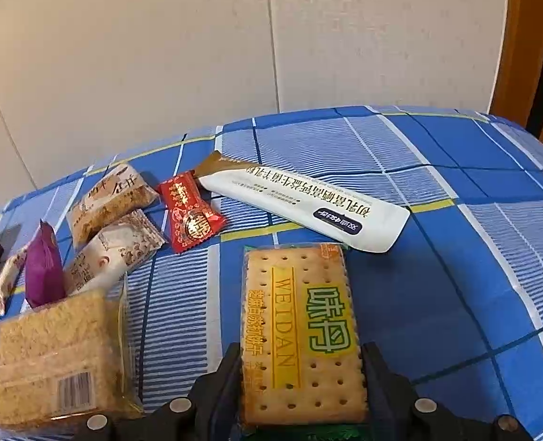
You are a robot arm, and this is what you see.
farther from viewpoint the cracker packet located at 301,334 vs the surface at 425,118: the surface at 425,118
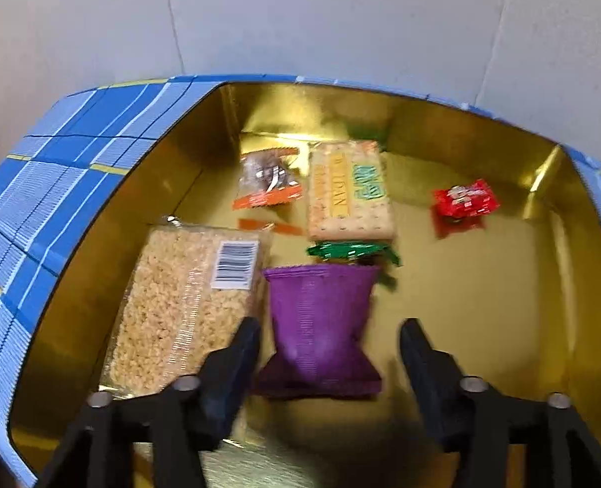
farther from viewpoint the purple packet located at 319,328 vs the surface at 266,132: the surface at 266,132
